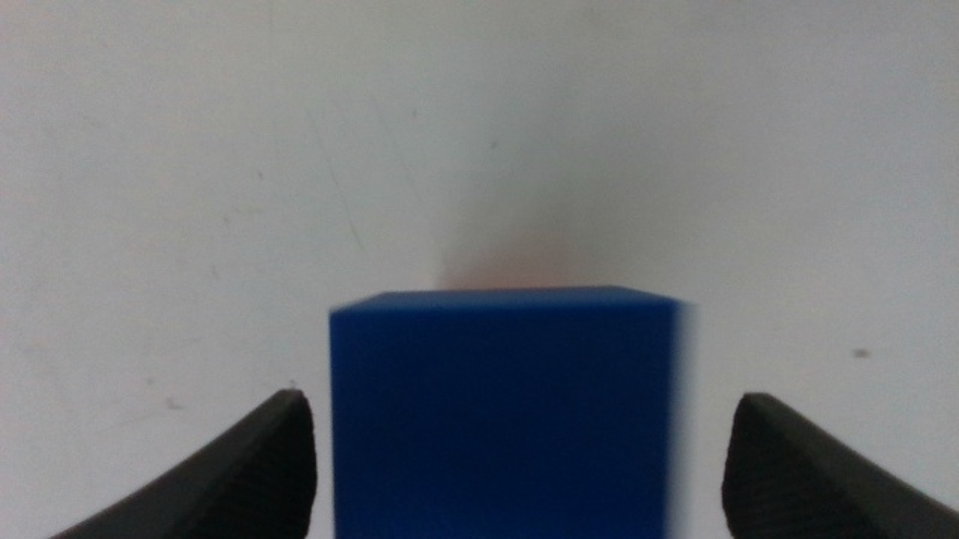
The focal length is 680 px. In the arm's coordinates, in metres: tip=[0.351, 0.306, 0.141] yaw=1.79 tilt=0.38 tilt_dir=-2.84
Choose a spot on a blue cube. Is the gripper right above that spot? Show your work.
Blue cube: pixel (507, 412)
Spot straight below the gripper: (515, 420)
Gap right in the picture ≈ -0.002 m
Gap up in the picture ≈ 0.001 m
Picture right, in the arm's axes = (cos(yaw), sin(yaw)) = (cos(1.79), sin(1.79)) = (-0.217, 0.976)
Picture up, in the arm's axes = (-sin(yaw), cos(yaw)) = (-0.976, -0.217)
Move = gap right × picture right + gap up × picture up = -0.002 × (-0.217, 0.976) + 0.001 × (-0.976, -0.217) = (-0.001, -0.002) m
Target = tip + move = (0.351, 0.306) + (-0.001, -0.002) = (0.350, 0.304) m
Distance to move = √((-0.001)² + (-0.002)²) = 0.002 m
Lined up (within 0.02 m)? 0.002 < 0.02, so yes
